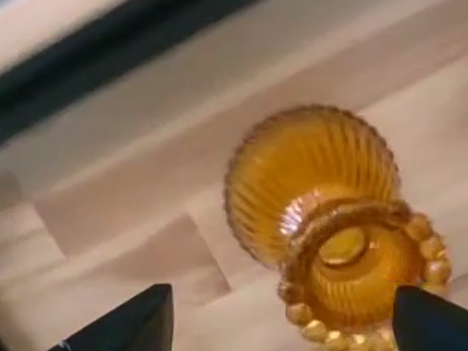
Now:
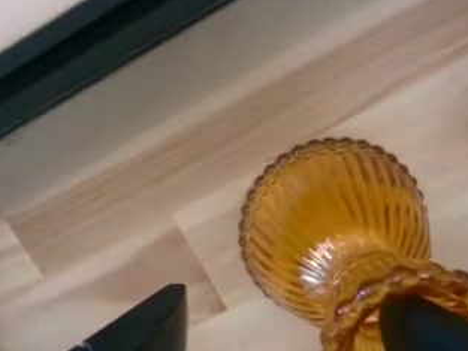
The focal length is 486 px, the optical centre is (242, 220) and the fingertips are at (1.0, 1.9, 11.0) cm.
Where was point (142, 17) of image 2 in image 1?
[159, 25]
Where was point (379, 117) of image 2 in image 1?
[376, 116]
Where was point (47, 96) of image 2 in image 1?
[70, 94]
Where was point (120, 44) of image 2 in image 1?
[139, 48]
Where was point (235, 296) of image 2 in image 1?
[240, 279]
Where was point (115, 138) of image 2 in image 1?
[133, 131]
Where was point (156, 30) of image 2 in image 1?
[169, 36]
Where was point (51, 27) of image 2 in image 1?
[79, 32]
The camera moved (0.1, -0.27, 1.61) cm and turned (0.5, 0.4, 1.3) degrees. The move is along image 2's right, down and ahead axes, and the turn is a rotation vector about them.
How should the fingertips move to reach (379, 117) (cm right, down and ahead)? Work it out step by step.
In image 1: (376, 116)
Lens distortion: small
Without the rotation = (376, 116) rotated by (-0.5, -0.4, -1.3) degrees = (370, 118)
Parallax in x = 370 - 379 = -9 px, too small to triangulate
Depth by eye ≈ 17.1 cm
Right of the camera = (x - centre x) · depth / focal length = (379 - 242) · 17.1 / 486 = 4.8 cm
Down from the camera = (y - centre y) · depth / focal length = (117 - 220) · 17.1 / 486 = -3.6 cm
From the fingertips = (right, down, depth) - fingertips = (4.8, -3.6, 17.1) - (1.0, 1.9, 11.0) = (3.8, -5.5, 6.1) cm
Would the fingertips close on that exact spot? no
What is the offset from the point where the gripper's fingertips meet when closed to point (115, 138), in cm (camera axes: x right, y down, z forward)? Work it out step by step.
In image 1: (133, 131)
Lens distortion: small
Without the rotation = (133, 131) rotated by (-0.5, -0.4, -1.3) degrees = (128, 138)
Parallax in x = 128 - 115 = 13 px
Pixels from centre = 128 - 242 = -114 px
Depth = (focal length · move right - pixels from centre · move ahead) / parallax = (486 · 0.1 - (-114) · 1.61) / 13 = (48.6 - (-183.54)) / 13 = 232.14 / 13 = 17.9 cm
Right of the camera = (x - centre x) · depth / focal length = (115 - 242) · 17.9 / 486 = -4.7 cm
Down from the camera = (y - centre y) · depth / focal length = (138 - 220) · 17.9 / 486 = -3.0 cm
From the fingertips = (right, down, depth) - fingertips = (-4.7, -3.0, 17.9) - (1.0, 1.9, 11.0) = (-5.7, -4.9, 6.9) cm
Would the fingertips close on that exact spot? no
